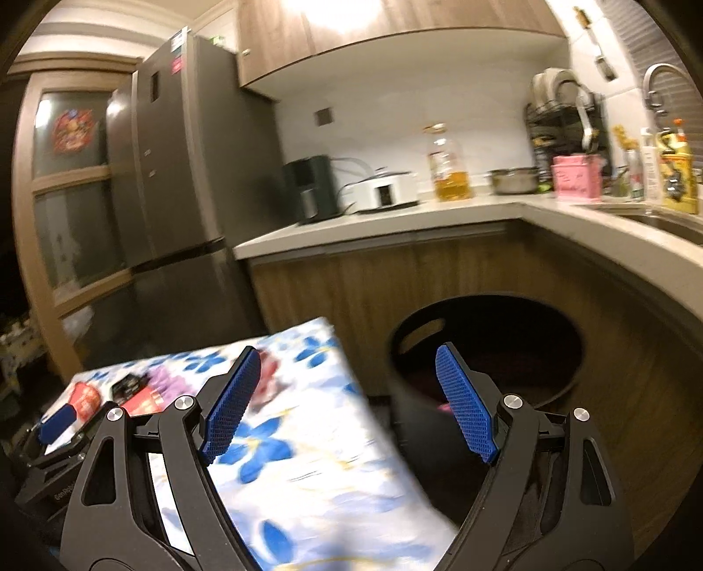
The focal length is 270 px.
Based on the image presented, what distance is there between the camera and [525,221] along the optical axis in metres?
0.65

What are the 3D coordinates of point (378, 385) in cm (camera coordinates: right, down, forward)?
(12.0, 42.2, 100.4)

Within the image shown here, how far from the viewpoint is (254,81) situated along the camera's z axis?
914mm

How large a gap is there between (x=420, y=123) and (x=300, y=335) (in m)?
1.16

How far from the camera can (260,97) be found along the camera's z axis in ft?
3.65

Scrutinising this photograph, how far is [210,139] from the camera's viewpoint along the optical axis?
31.71 inches

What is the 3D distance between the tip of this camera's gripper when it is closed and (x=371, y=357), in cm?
87.6

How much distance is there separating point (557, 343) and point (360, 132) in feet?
4.21

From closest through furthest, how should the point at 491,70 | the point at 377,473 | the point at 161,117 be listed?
the point at 377,473 → the point at 161,117 → the point at 491,70

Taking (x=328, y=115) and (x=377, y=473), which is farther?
(x=328, y=115)

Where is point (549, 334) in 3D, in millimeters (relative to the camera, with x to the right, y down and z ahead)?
(256, 70, 263)

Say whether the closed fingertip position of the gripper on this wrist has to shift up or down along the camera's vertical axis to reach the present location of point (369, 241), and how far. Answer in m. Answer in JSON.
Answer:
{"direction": "up", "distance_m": 0.153}

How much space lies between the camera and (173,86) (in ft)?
2.12

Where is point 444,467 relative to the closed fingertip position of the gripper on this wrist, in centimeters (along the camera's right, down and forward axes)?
(9.2, 14.5, 7.1)

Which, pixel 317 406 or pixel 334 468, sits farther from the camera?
pixel 317 406

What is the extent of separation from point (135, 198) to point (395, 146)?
4.096 ft

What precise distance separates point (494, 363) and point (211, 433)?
15.71 inches

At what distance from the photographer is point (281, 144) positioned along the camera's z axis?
4.352ft

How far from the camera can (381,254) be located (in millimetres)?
828

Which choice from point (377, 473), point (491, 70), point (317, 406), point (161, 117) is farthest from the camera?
point (491, 70)

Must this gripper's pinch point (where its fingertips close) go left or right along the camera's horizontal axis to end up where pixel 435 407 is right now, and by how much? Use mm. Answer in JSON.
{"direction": "right", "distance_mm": 65}

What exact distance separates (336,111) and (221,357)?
127.9 cm

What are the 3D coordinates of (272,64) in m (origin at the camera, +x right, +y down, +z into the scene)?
(-0.332, -0.944, 0.855)

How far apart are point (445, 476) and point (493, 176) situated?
1.13m

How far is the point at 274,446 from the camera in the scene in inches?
9.81

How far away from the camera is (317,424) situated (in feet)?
0.93

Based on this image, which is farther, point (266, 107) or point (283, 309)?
point (266, 107)
